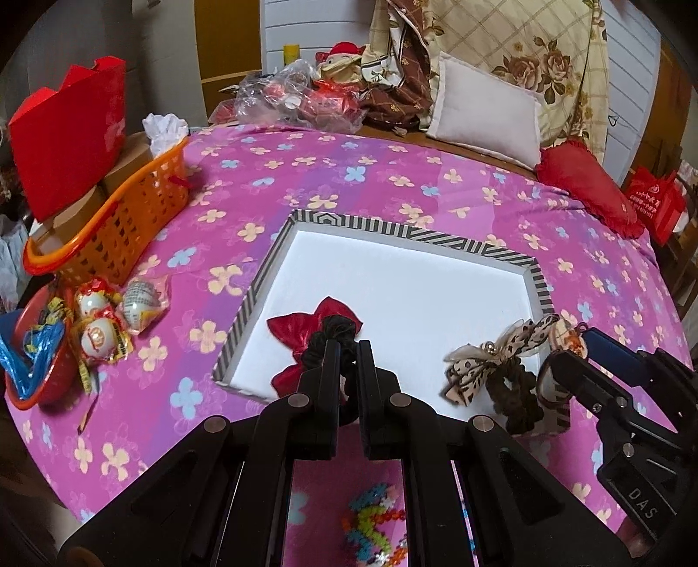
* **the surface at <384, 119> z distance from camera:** 68.8 centimetres
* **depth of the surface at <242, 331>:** 23.5 centimetres
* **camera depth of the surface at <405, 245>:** 32.8 centimetres
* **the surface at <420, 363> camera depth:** 24.1 centimetres
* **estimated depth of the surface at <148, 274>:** 29.7 centimetres
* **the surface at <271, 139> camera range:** 56.4 centimetres
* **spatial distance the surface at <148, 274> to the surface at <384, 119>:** 73.0 centimetres
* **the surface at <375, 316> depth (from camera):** 27.2 centimetres
